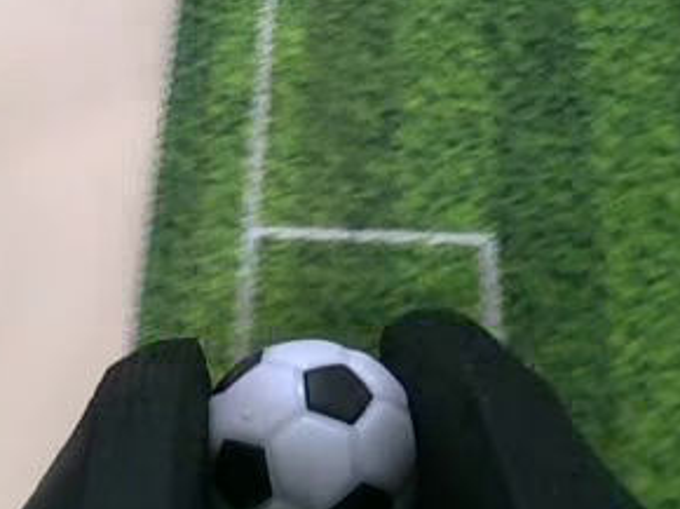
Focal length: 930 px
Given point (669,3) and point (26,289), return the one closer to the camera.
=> point (26,289)
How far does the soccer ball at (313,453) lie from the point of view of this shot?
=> 0.079 m from the camera.
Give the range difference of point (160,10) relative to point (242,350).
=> 0.024 m, approximately.
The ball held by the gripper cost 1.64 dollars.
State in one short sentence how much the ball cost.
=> The ball cost 1.64 dollars.
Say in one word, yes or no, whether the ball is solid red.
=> No
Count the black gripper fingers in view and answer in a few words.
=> Two gripper fingers
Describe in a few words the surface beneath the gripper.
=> Green, grass-like pitch with white lines
